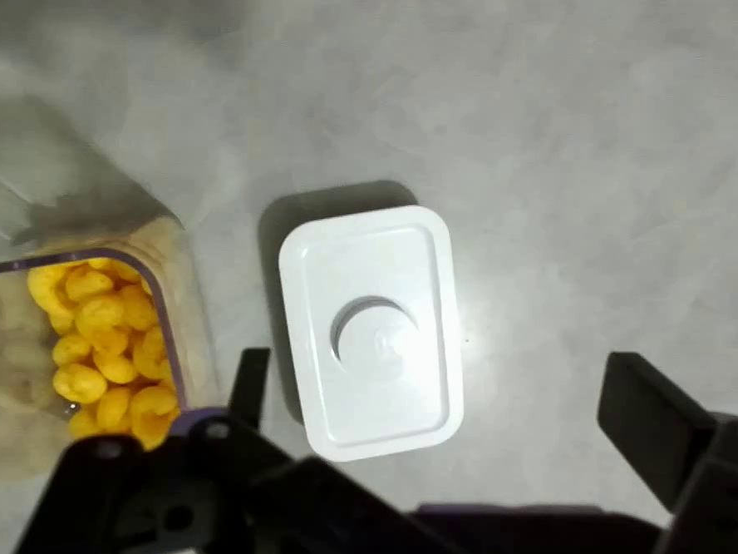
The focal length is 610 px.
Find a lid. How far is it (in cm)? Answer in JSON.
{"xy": [378, 407], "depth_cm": 42.7}
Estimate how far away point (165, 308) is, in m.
0.29
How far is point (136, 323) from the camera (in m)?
0.34
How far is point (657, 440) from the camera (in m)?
0.13
